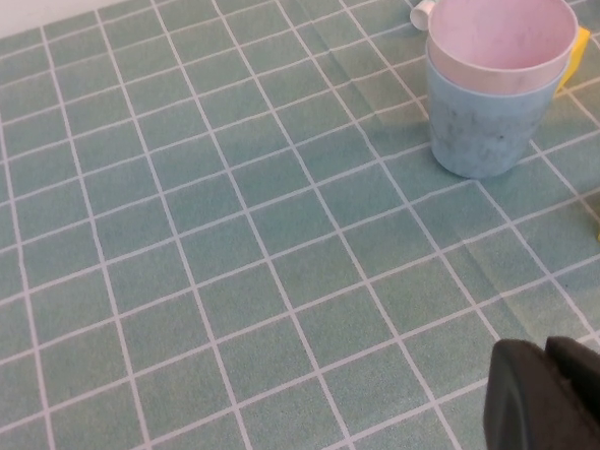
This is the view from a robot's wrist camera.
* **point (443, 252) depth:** 37.1 cm.
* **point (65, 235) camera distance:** 40.5 cm.
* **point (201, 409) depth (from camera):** 32.9 cm.
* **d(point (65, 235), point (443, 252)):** 24.2 cm.
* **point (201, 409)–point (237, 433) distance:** 2.4 cm.
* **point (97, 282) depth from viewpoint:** 38.1 cm.
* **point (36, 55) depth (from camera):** 51.7 cm.
